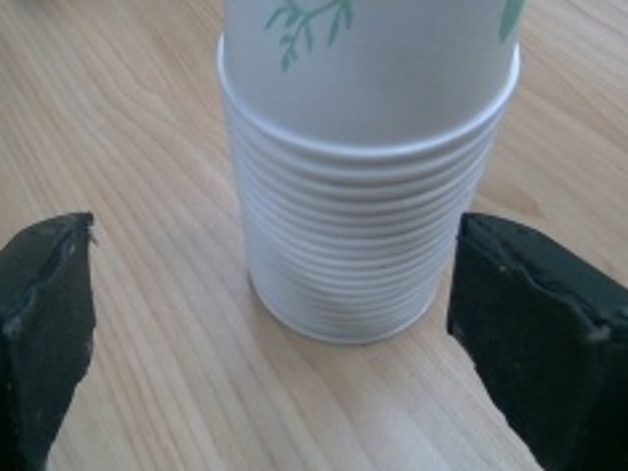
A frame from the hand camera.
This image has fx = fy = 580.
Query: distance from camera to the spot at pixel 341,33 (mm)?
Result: 107 mm.
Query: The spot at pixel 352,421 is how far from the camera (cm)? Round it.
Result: 20 cm.
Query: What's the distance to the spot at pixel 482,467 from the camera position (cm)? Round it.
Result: 19 cm.
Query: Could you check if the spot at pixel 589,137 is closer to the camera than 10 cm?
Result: No.
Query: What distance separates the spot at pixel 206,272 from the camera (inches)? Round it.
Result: 9 in.
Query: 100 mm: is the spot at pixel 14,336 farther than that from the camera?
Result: No.
